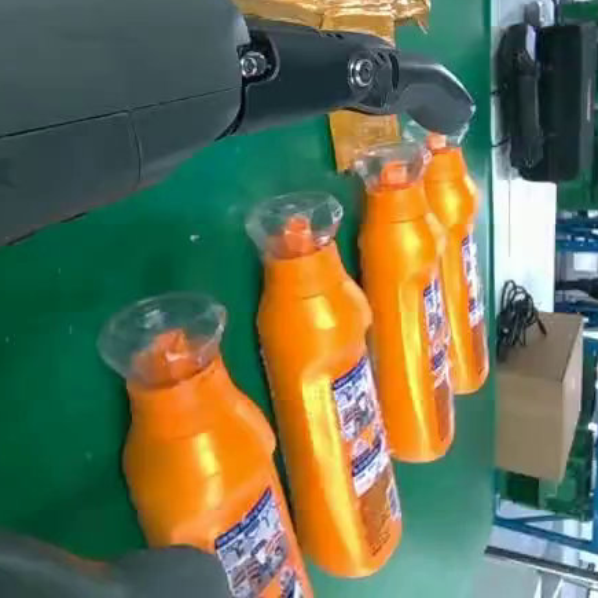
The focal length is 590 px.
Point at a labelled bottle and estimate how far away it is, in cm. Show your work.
Position in the image: (234, 491)
Edge pixels: (123, 471), (272, 436)
Span in pixels = √((272 − 123)² + (471 − 436)²) = 153 px
Actual span ≈ 7.7 cm
Distance from the camera = focal length × actual span / span in pixels = 590 × 7.7 / 153 = 29.7 cm
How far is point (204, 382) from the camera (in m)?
0.284
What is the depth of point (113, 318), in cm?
28.3
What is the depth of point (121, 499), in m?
0.311
